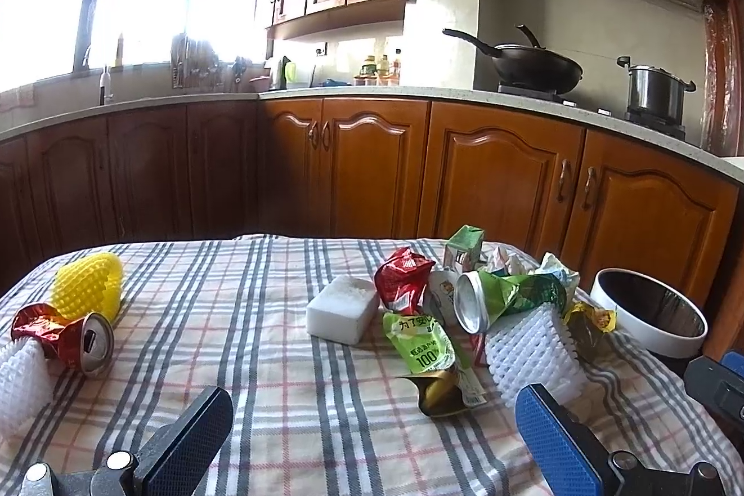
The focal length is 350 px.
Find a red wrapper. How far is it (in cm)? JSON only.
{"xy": [402, 280], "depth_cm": 31.4}
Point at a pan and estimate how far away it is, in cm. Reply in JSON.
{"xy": [529, 67], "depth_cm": 81.3}
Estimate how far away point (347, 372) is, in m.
0.27
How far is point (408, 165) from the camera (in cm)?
102.0
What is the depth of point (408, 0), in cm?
105.6
